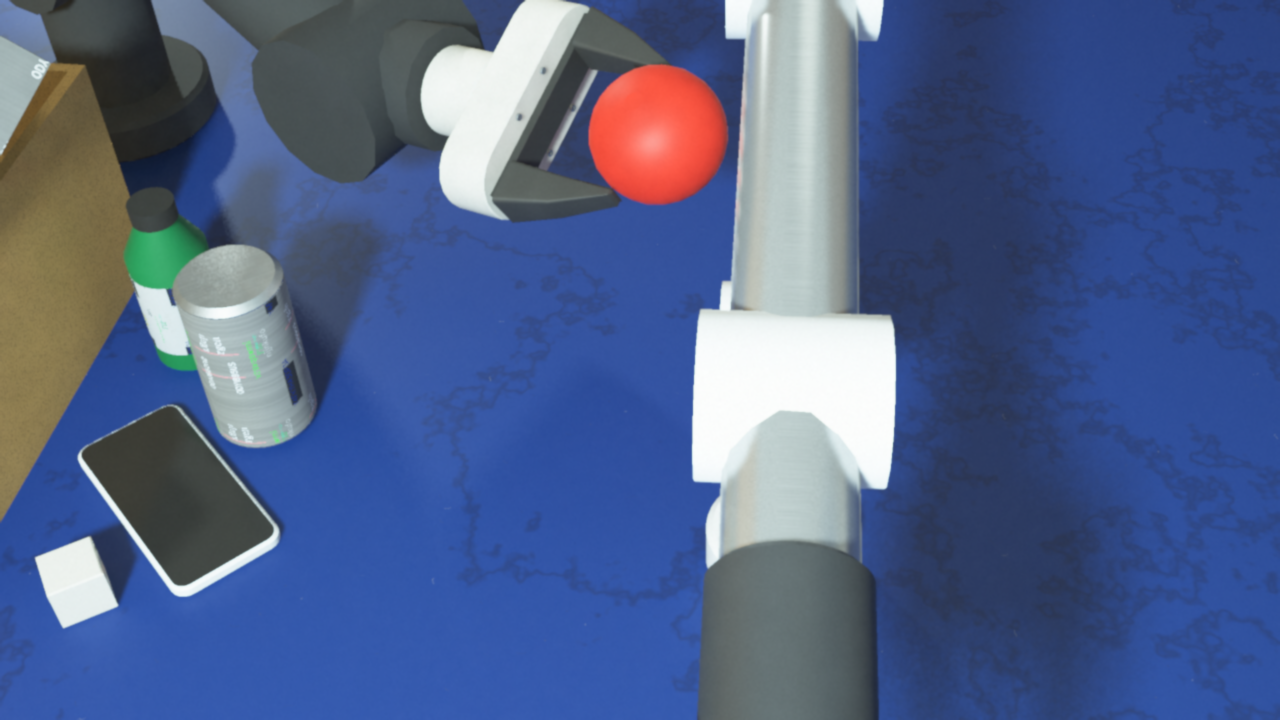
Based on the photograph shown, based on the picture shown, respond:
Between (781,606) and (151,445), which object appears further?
(151,445)

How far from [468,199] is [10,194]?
277mm

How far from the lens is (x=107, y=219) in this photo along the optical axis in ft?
3.403

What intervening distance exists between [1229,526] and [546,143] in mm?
477

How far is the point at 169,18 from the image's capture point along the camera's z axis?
1.346m

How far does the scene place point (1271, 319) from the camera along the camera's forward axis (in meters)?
1.029

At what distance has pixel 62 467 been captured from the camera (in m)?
0.966

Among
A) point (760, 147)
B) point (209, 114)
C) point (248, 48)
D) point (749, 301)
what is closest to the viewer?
point (749, 301)

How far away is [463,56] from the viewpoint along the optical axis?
37.75 inches

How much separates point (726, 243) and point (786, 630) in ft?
2.180

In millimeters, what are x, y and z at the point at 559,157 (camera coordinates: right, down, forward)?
(-63, -159, 1183)

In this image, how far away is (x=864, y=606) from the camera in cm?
47.7

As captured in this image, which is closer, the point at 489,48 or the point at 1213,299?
the point at 1213,299

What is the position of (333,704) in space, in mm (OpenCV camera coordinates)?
(-170, 191, 835)

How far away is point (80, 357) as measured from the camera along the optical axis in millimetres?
1017

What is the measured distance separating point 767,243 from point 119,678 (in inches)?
19.78

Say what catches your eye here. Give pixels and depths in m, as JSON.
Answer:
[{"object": "phone", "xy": [178, 499], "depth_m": 0.933}, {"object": "block", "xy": [76, 582], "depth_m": 0.860}]

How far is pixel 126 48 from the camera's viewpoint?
3.814ft
